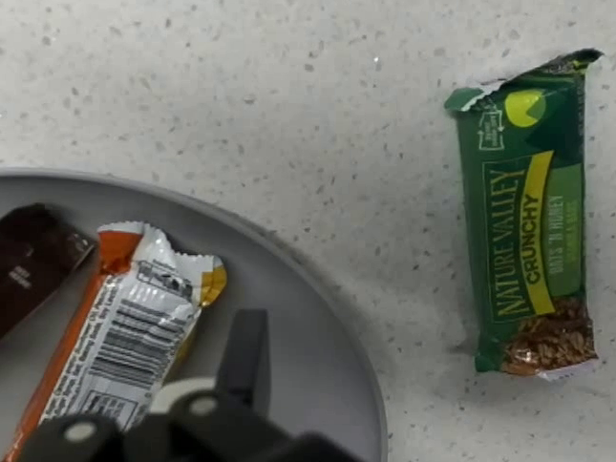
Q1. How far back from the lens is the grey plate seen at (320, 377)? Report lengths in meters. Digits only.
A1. 0.285

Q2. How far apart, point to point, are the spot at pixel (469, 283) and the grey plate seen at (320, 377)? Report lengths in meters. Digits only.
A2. 0.072

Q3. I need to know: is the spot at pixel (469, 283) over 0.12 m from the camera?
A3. Yes.

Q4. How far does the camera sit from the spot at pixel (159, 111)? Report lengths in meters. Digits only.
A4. 0.243

